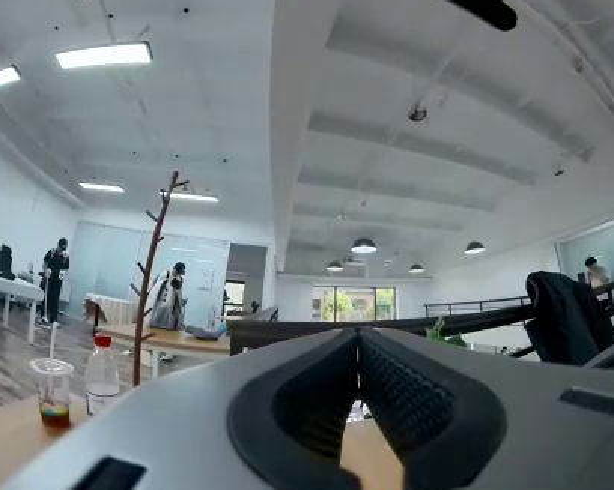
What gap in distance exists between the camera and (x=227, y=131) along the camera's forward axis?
3600mm

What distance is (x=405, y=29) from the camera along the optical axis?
5.268 feet

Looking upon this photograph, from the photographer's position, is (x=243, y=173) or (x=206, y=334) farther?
(x=243, y=173)

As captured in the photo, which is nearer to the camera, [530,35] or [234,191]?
[530,35]

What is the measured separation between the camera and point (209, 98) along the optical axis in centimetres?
290.9

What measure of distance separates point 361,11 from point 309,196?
3.93m

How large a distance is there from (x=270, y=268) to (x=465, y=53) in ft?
17.40

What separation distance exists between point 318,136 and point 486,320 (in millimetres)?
3531

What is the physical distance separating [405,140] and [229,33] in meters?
3.00

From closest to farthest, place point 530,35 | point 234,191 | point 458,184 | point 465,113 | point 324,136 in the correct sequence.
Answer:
point 530,35 < point 465,113 < point 324,136 < point 458,184 < point 234,191

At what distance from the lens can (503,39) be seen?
126.8 centimetres

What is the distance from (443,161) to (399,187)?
1.24 meters

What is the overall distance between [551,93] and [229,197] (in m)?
6.54

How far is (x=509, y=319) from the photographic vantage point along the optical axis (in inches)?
30.02

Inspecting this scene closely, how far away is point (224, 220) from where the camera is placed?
5363 millimetres

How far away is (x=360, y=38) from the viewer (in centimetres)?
183.5

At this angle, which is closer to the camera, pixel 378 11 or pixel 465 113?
pixel 378 11

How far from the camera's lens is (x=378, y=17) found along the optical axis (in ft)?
5.11

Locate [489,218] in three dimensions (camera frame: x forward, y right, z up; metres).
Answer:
(5.059, 5.071, 0.651)

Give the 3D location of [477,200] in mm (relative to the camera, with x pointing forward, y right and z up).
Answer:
(4835, 4446, 1113)

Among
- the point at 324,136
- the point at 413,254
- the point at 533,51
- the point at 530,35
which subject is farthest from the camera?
the point at 413,254

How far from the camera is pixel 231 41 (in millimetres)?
2041

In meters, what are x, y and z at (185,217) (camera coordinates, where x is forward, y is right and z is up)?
(5.110, -2.794, 0.587)
